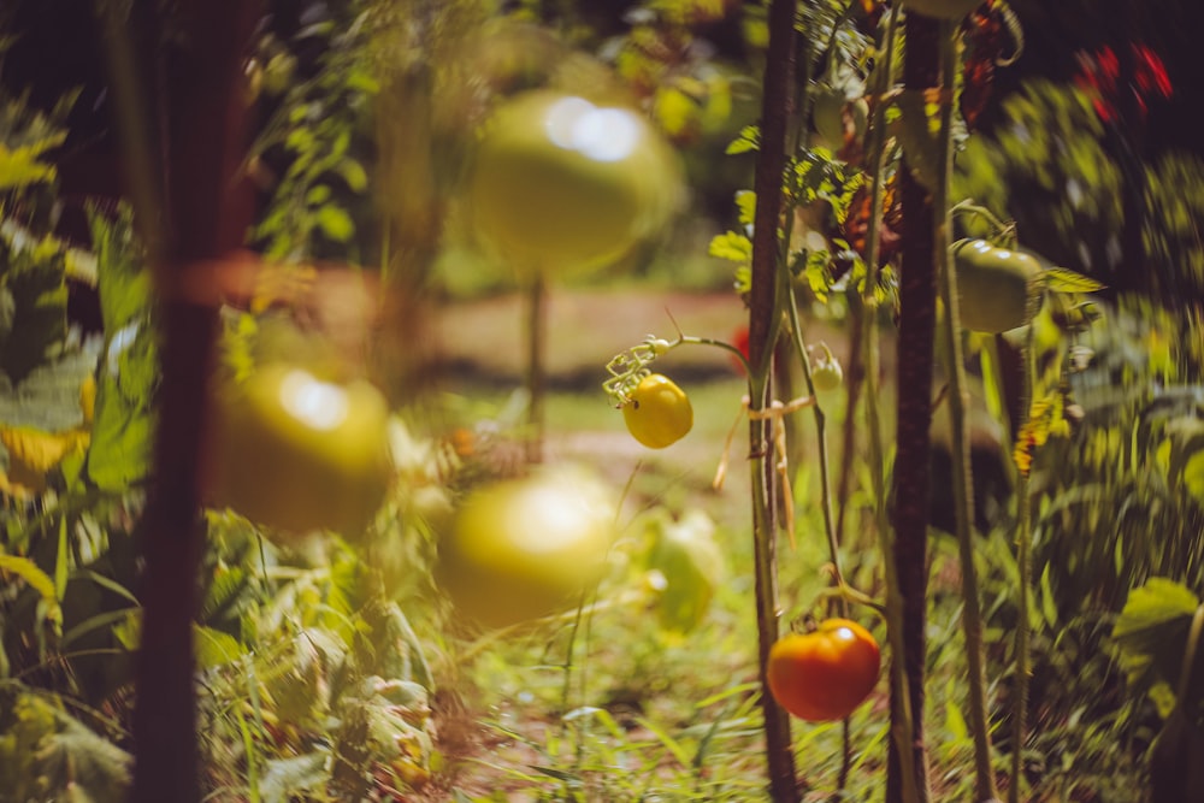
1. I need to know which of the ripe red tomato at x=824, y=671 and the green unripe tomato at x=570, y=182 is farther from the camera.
ripe red tomato
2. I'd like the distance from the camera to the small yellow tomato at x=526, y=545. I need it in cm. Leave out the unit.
45.7
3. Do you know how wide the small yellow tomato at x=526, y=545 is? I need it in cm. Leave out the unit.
5.6
